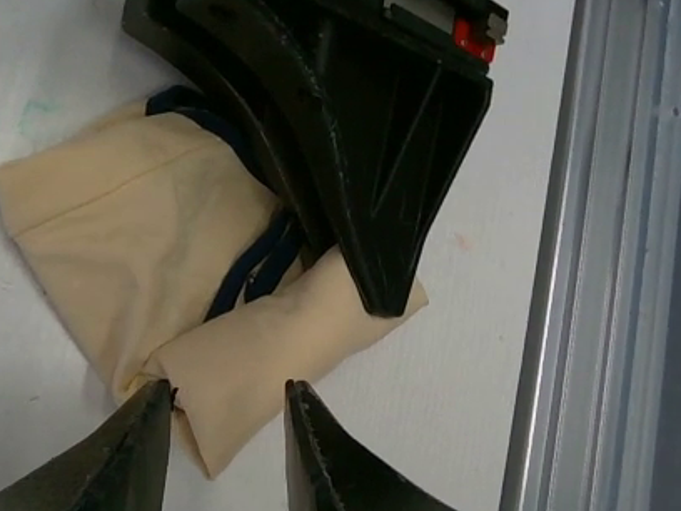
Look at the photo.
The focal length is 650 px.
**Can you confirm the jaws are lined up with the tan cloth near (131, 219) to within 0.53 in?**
nope

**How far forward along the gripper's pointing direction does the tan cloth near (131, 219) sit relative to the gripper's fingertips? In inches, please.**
2.5 in

